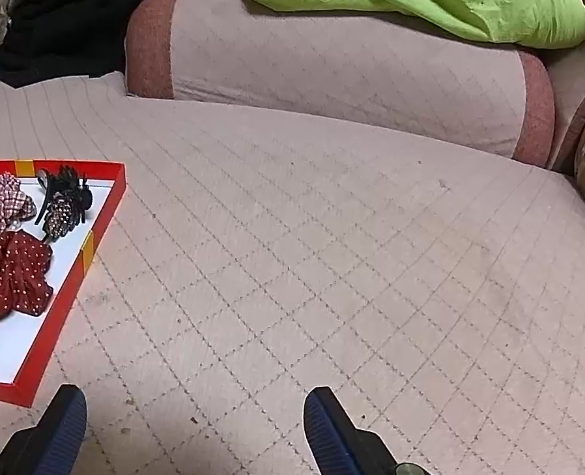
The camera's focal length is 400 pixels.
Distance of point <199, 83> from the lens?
Close to 24.7 in.
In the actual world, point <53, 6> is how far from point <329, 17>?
Best guess: 20.7 in.
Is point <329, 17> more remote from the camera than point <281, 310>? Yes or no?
Yes.
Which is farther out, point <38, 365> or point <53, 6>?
It would be point <53, 6>.
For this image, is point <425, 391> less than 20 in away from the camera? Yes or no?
Yes.
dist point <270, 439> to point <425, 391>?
About 4.9 in apart.
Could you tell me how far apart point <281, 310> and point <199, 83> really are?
Roughly 18.5 in.
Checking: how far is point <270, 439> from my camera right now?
Approximately 8.9 in.
